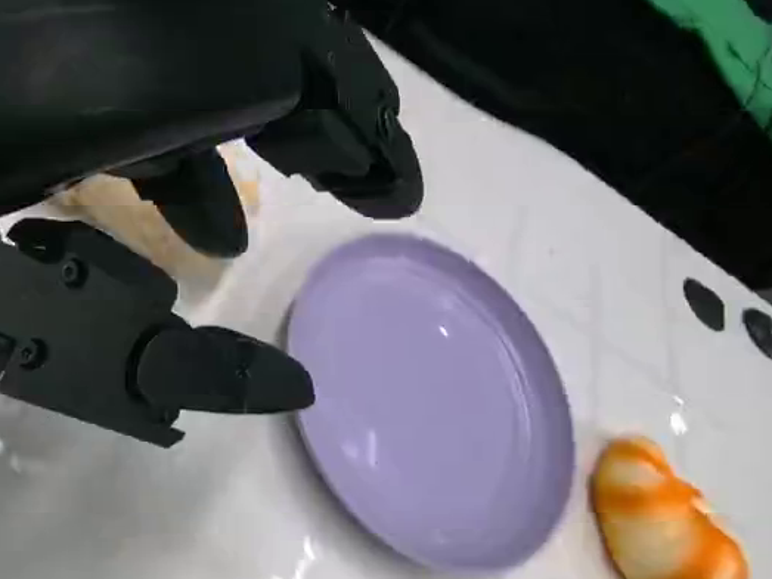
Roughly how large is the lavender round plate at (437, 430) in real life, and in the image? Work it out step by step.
Real size ≈ 19.2 cm
Opposite edges: (408, 236), (456, 569)
Apparent size = √((456 − 408)² + (569 − 236)²) = 336 px
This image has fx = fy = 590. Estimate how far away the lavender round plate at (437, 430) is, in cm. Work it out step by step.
Distance = focal length × real size / apparent size = 590 × 19.2 / 336 = 33.7 cm
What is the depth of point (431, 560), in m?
0.28
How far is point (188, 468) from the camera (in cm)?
26.5
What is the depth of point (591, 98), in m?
0.79
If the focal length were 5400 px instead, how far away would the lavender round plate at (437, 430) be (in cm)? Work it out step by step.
Distance = focal length × real size / apparent size = 5400 × 19.2 / 336 = 308.6 cm
